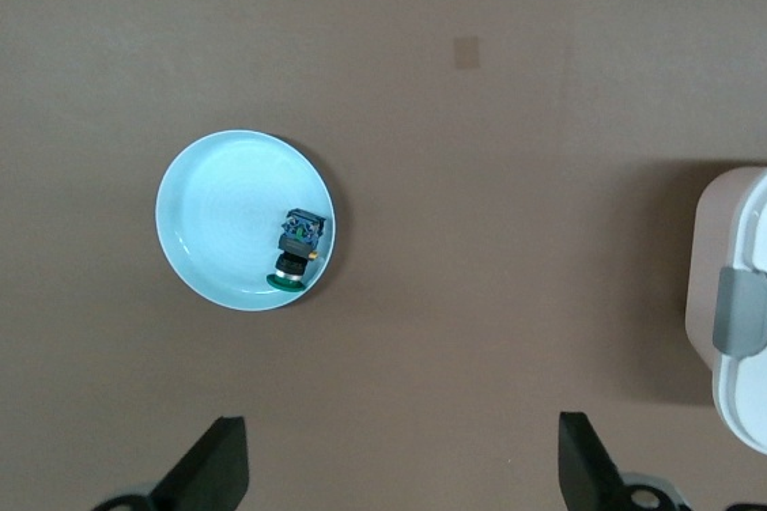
end effector lateral offset to the light blue plate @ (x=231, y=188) (cm; count right as positive) ... -20.3
wrist cam up-down from the gripper axis to the light blue plate (cm; positive means up) ... 6.7
tool tip to the light blue plate along axis (cm) ... 38.1
